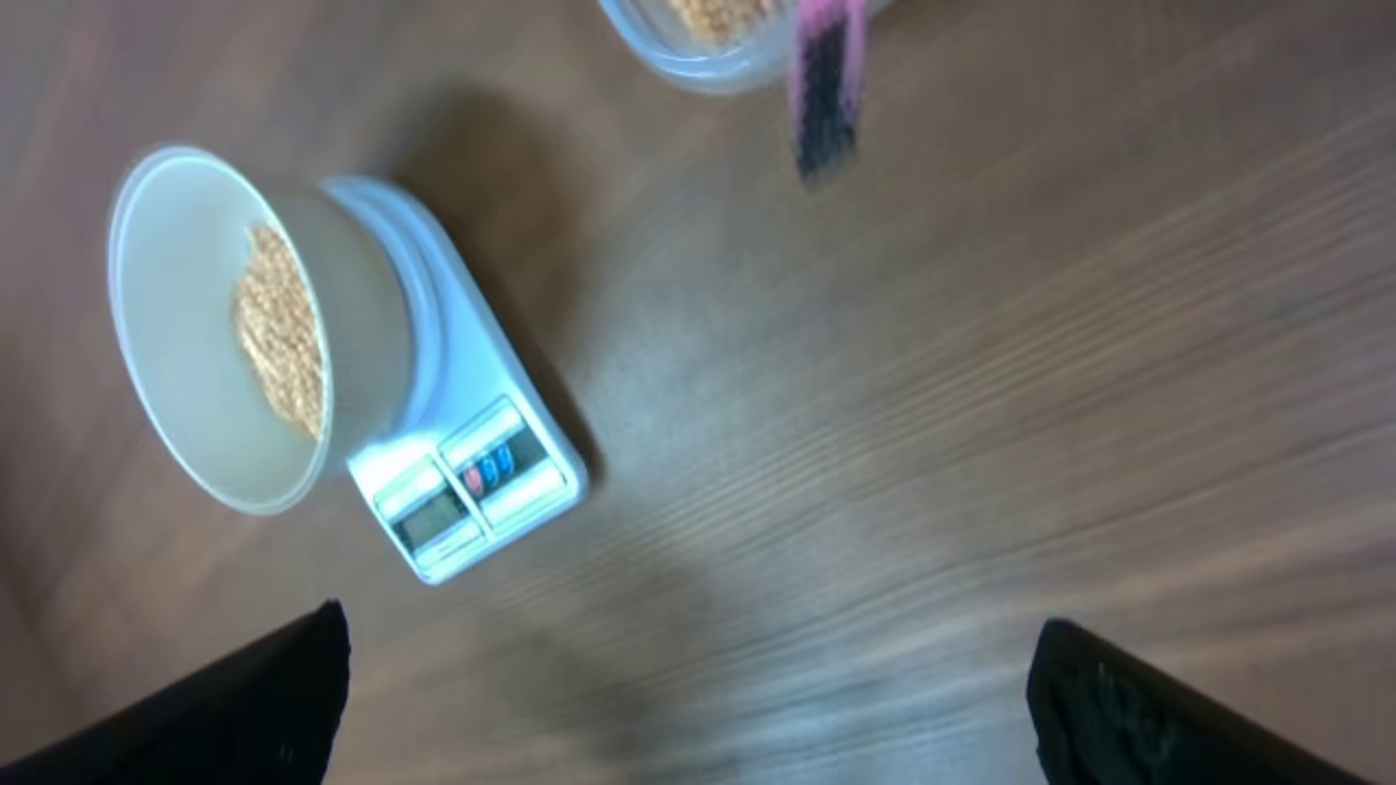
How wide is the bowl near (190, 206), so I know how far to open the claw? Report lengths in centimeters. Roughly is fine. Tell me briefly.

roughly 16 cm

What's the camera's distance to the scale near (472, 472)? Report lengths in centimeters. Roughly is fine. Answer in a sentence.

I'd estimate 38 cm.

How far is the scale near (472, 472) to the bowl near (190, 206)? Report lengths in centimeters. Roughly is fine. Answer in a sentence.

My estimate is 19 cm.

